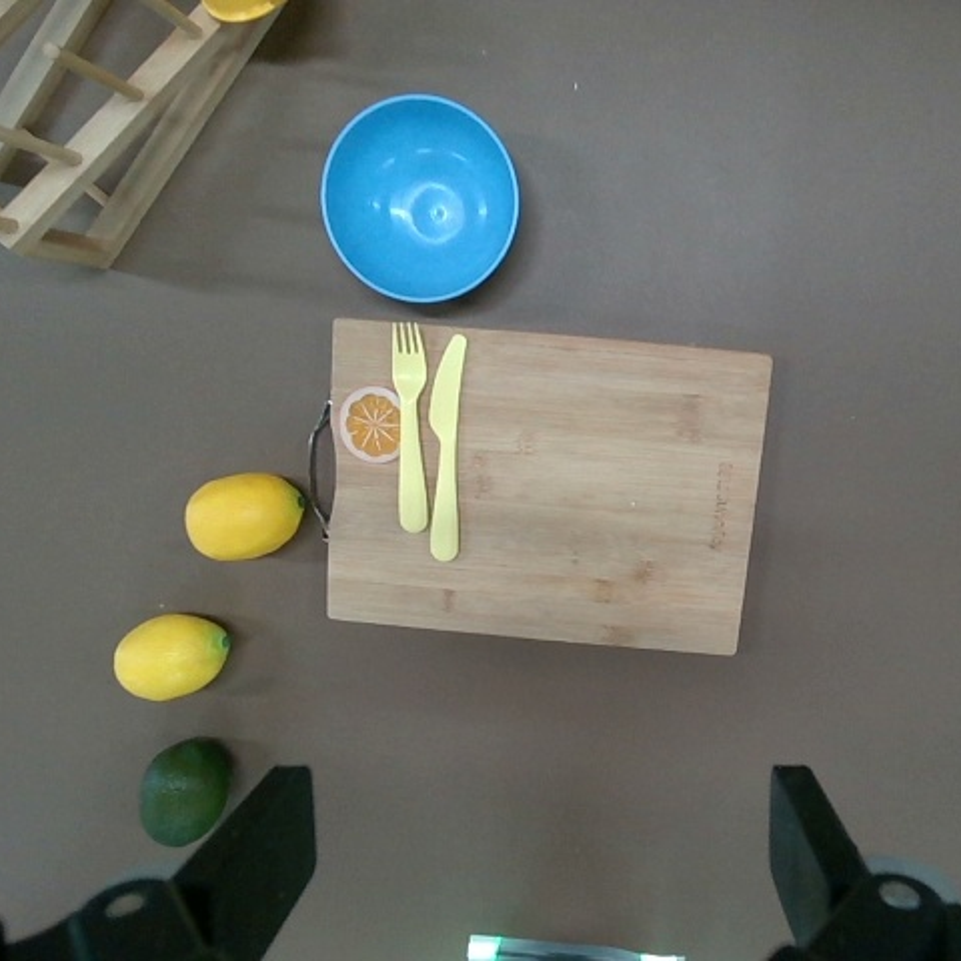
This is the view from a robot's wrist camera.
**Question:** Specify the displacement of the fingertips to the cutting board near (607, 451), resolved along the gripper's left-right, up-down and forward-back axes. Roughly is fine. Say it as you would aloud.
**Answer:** right: twenty-one millimetres, up: fifty-three millimetres and forward: four hundred thirty-two millimetres

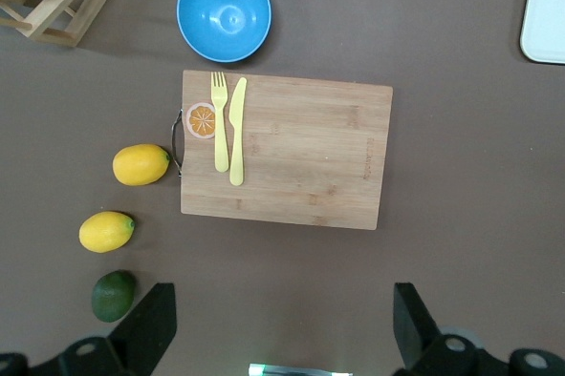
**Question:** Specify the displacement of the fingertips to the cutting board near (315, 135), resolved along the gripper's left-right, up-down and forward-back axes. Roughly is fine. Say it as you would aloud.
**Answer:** right: twenty-one millimetres, up: fifty millimetres and forward: four hundred thirty-two millimetres

